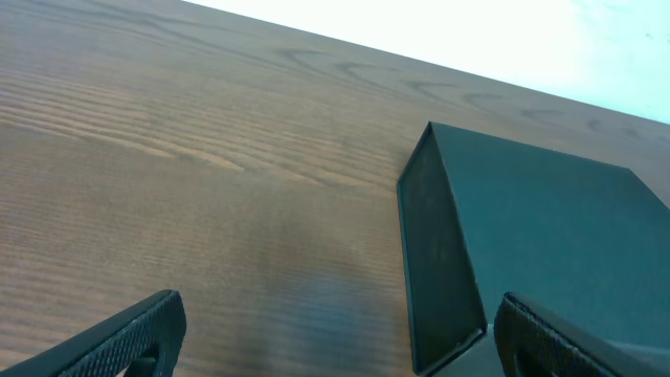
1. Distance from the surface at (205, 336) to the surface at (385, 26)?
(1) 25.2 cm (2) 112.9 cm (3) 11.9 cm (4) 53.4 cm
4
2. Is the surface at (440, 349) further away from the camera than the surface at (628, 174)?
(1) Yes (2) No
2
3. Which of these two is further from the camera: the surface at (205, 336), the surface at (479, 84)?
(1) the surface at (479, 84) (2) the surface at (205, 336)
1
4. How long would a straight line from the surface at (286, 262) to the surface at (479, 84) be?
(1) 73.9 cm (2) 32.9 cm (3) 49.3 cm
3
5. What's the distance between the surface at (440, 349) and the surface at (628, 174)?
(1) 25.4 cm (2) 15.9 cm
1
